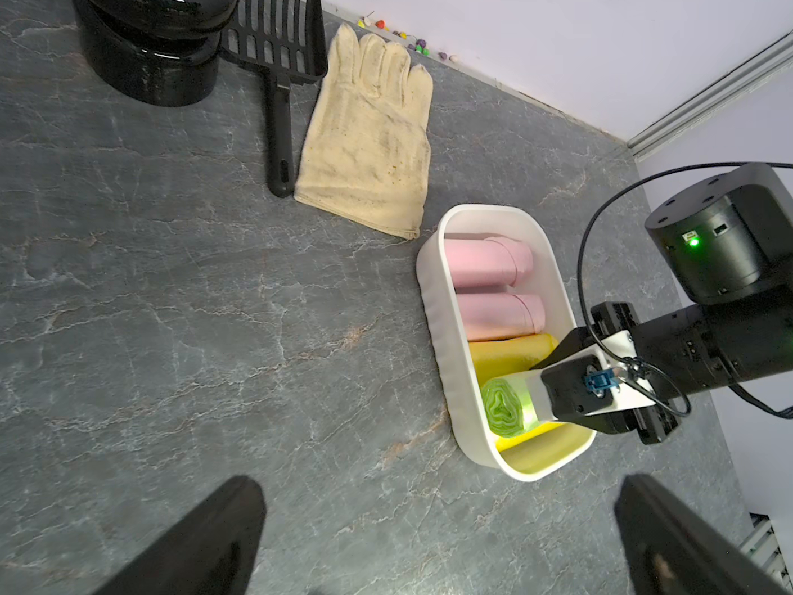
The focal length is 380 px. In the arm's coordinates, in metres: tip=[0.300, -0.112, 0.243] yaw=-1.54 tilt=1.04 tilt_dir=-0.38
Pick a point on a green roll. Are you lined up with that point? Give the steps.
Green roll: pixel (505, 394)
Spot straight below the gripper: (252, 481)
Offset right in the picture ≈ 0.170 m
Offset up in the picture ≈ 0.061 m
Picture right, in the arm's axes = (cos(yaw), sin(yaw)) = (cos(-1.54), sin(-1.54)) = (0.031, -1.000)
Picture up, in the arm's axes = (-sin(yaw), cos(yaw)) = (1.000, 0.031)
Move = offset right × picture right + offset up × picture up = 0.170 × (0.031, -1.000) + 0.061 × (1.000, 0.031) = (0.066, -0.168) m
Target = tip + move = (0.300, -0.112) + (0.066, -0.168) = (0.366, -0.280) m
Distance to move = √(0.066² + (-0.168)²) = 0.180 m
Lined up (within 0.02 m)? 0.180 ≥ 0.02, so no
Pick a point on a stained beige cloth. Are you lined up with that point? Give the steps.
Stained beige cloth: pixel (363, 176)
Spot straight below the gripper: (252, 481)
Offset right in the picture ≈ 0.054 m
Offset up in the picture ≈ 0.266 m
Picture right, in the arm's axes = (cos(yaw), sin(yaw)) = (cos(-1.54), sin(-1.54)) = (0.031, -1.000)
Picture up, in the arm's axes = (-sin(yaw), cos(yaw)) = (1.000, 0.031)
Move = offset right × picture right + offset up × picture up = 0.054 × (0.031, -1.000) + 0.266 × (1.000, 0.031) = (0.268, -0.046) m
Target = tip + move = (0.300, -0.112) + (0.268, -0.046) = (0.568, -0.158) m
Distance to move = √(0.268² + (-0.046)²) = 0.272 m
Lined up (within 0.02 m)? 0.272 ≥ 0.02, so no
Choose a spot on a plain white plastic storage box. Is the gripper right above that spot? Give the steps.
Plain white plastic storage box: pixel (535, 458)
Spot straight below the gripper: (252, 481)
Offset right in the picture ≈ 0.235 m
Offset up in the picture ≈ 0.017 m
Picture right, in the arm's axes = (cos(yaw), sin(yaw)) = (cos(-1.54), sin(-1.54)) = (0.031, -1.000)
Picture up, in the arm's axes = (-sin(yaw), cos(yaw)) = (1.000, 0.031)
Move = offset right × picture right + offset up × picture up = 0.235 × (0.031, -1.000) + 0.017 × (1.000, 0.031) = (0.024, -0.234) m
Target = tip + move = (0.300, -0.112) + (0.024, -0.234) = (0.324, -0.346) m
Distance to move = √(0.024² + (-0.234)²) = 0.235 m
Lined up (within 0.02 m)? 0.235 ≥ 0.02, so no
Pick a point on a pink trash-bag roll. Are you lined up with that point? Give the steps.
Pink trash-bag roll: pixel (498, 315)
Spot straight below the gripper: (252, 481)
Offset right in the picture ≈ 0.198 m
Offset up in the picture ≈ 0.142 m
Picture right, in the arm's axes = (cos(yaw), sin(yaw)) = (cos(-1.54), sin(-1.54)) = (0.031, -1.000)
Picture up, in the arm's axes = (-sin(yaw), cos(yaw)) = (1.000, 0.031)
Move = offset right × picture right + offset up × picture up = 0.198 × (0.031, -1.000) + 0.142 × (1.000, 0.031) = (0.148, -0.194) m
Target = tip + move = (0.300, -0.112) + (0.148, -0.194) = (0.448, -0.306) m
Distance to move = √(0.148² + (-0.194)²) = 0.244 m
Lined up (within 0.02 m)? 0.244 ≥ 0.02, so no
